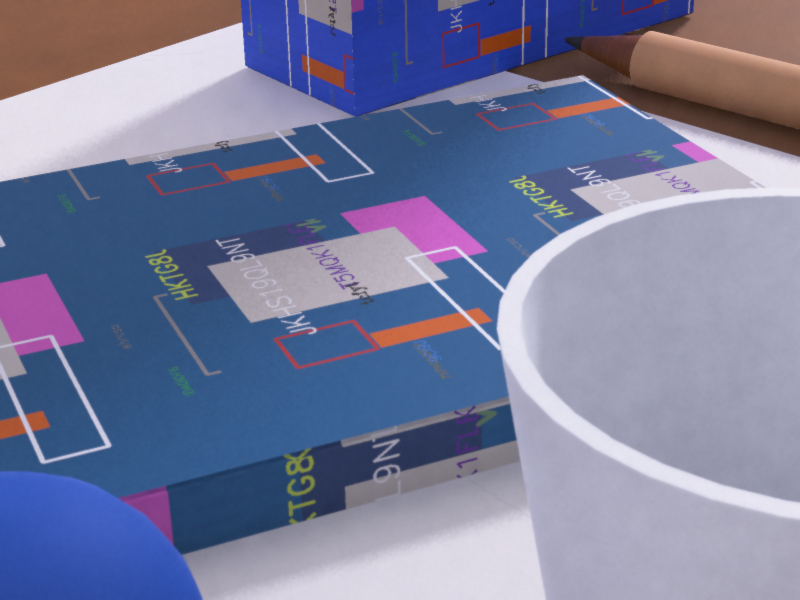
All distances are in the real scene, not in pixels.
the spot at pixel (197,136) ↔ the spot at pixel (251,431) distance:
19 centimeters
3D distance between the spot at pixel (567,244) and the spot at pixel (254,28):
31 centimeters
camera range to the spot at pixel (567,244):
23 centimeters
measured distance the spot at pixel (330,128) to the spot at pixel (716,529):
28 centimeters
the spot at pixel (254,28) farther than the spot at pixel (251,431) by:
21 centimeters
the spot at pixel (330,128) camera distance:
44 centimeters
